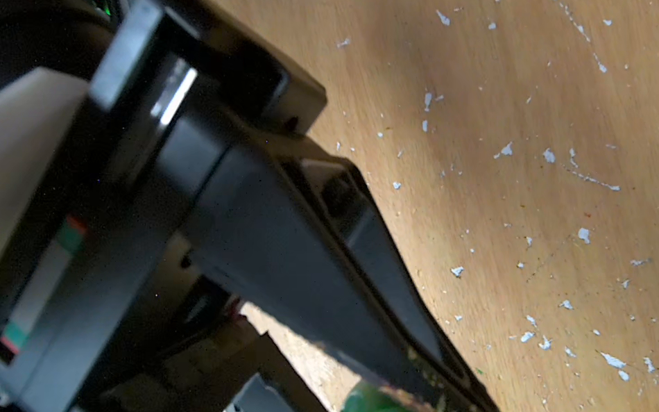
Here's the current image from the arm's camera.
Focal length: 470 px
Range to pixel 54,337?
93 millimeters

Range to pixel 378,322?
87 millimeters

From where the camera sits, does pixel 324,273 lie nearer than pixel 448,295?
yes

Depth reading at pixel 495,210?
281 millimeters

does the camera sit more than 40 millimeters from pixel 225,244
yes

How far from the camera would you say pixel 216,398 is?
112 millimeters

